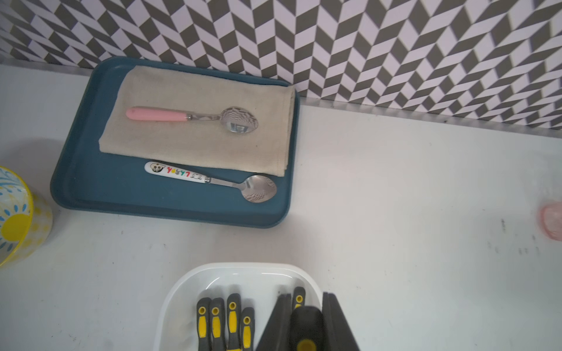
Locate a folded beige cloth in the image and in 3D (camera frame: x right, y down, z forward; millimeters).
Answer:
(198,142), at (-142, -59, 294)

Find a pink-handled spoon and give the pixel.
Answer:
(158,115)

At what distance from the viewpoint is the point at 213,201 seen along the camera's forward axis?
0.29m

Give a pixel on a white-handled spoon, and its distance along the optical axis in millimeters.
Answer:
(176,173), 278 millimeters

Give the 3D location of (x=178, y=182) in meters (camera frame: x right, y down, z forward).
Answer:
(-0.170, -0.004, 0.292)

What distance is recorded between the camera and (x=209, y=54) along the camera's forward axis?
0.971 feet

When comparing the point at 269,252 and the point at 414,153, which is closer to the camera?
the point at 269,252

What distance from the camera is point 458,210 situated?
327 millimetres

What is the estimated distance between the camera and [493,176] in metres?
0.35

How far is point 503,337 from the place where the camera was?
11.10 inches

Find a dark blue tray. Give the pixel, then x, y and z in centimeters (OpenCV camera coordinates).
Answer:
(91, 182), at (-28.9, -0.3, 28.1)

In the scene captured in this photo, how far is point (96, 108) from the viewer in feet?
1.01

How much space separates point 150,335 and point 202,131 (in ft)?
0.86

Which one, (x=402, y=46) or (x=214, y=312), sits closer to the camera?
(x=214, y=312)

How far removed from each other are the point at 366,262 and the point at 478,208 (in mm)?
221

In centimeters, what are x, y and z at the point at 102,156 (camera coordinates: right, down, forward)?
(-28.5, -4.1, 29.4)

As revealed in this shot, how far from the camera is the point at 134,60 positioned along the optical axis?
315mm

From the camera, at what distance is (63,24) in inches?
10.83

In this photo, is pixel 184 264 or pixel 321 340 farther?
pixel 184 264

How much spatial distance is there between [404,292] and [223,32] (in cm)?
42.7

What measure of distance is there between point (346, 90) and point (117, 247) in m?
0.41
